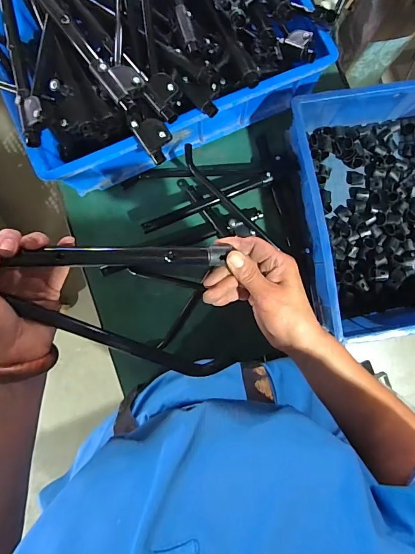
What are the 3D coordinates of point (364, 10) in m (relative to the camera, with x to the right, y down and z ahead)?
(0.432, -0.736, 0.821)

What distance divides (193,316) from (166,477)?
16.06 inches

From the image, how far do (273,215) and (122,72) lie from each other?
1.209ft

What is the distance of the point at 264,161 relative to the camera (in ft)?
2.20

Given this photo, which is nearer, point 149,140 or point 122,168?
point 149,140

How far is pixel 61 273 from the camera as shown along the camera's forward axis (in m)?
0.36

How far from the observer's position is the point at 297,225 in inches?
26.28

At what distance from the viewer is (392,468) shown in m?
0.36

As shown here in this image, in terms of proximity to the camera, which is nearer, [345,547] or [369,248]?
[345,547]

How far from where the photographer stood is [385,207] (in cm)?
64.0

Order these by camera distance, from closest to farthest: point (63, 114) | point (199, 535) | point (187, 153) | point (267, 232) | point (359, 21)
1. point (199, 535)
2. point (63, 114)
3. point (187, 153)
4. point (267, 232)
5. point (359, 21)

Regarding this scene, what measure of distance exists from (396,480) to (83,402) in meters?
1.32

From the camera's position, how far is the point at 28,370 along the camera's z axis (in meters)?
0.32

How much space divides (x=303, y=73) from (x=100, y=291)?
528 millimetres

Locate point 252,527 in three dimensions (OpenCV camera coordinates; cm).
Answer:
(3.3, 15.9, 25.2)

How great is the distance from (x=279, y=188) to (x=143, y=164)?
0.868 ft

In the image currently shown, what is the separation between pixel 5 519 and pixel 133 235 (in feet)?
1.43

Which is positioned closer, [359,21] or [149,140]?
[149,140]

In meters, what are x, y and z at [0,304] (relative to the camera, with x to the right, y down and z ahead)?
(-0.164, 0.018, 0.318)

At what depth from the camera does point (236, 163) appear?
0.69 meters

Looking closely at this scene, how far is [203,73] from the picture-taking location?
0.47 metres

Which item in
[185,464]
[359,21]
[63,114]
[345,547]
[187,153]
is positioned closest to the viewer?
[345,547]

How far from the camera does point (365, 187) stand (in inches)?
25.98
